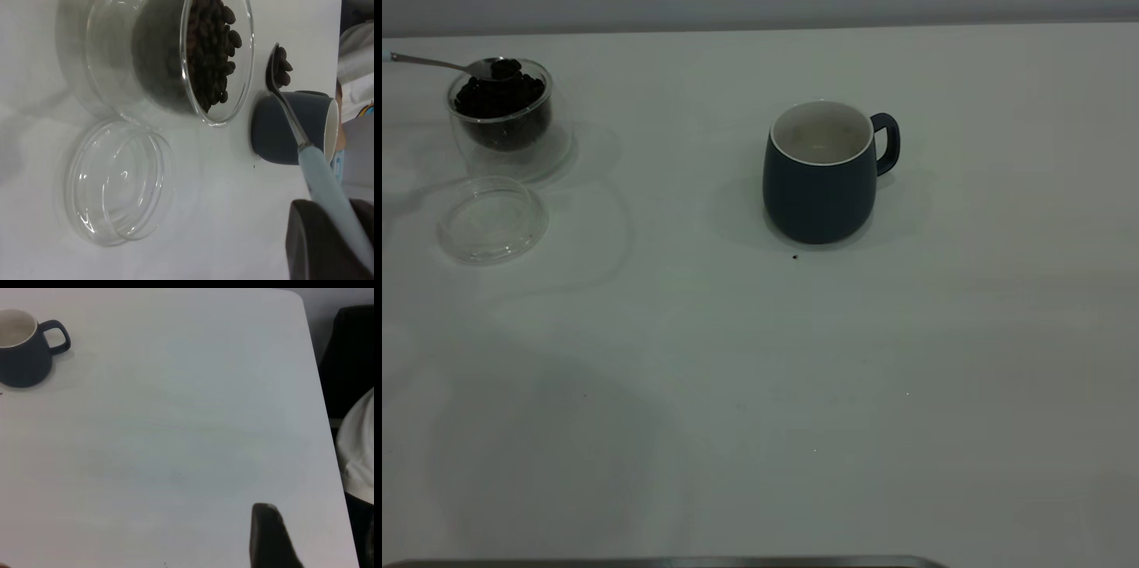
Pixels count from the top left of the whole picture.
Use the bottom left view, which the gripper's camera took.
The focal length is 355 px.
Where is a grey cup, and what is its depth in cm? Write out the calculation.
Location: (20, 352)
Edge pixels: (35, 318), (35, 384)
Apparent size = 384 - 318 = 66 px
Real size ~ 10.0 cm
Distance = focal length * real size / apparent size = 355 * 10.0 / 66 = 53.8 cm
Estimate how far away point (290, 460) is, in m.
0.530
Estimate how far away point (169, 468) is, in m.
0.506
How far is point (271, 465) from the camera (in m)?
0.523
